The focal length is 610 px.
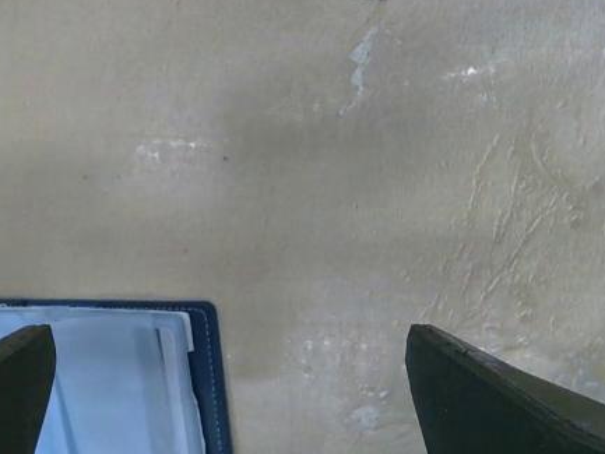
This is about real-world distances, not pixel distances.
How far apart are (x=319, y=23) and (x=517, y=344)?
0.413ft

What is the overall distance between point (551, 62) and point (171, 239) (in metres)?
0.149

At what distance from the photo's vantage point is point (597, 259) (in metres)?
0.194

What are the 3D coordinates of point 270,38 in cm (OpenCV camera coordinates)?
(-1.2, -6.7, 21.6)

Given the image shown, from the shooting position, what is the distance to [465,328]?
211mm

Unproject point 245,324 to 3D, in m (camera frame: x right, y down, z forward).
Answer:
(-0.023, 0.039, 0.240)

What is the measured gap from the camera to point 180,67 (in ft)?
0.753

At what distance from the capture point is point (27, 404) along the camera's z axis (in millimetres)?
121

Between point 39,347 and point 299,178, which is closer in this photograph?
point 39,347

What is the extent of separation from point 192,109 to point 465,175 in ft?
0.338

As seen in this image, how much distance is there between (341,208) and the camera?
21.8 centimetres

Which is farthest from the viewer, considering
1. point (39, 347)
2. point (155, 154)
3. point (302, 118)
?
point (155, 154)

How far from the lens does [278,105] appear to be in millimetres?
219

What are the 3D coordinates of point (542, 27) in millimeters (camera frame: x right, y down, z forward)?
(70, -59, 188)

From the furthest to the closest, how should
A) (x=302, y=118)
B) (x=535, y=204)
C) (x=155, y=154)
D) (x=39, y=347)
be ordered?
(x=155, y=154), (x=302, y=118), (x=535, y=204), (x=39, y=347)

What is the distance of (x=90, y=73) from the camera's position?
244 mm

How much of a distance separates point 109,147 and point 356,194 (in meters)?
0.106

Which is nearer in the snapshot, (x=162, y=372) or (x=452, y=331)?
(x=452, y=331)

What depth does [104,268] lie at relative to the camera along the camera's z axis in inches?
10.20

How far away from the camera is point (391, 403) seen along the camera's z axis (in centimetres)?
22.5

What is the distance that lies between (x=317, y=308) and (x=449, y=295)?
47 millimetres

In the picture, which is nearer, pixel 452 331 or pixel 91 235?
pixel 452 331

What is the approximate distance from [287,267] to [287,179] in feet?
0.109
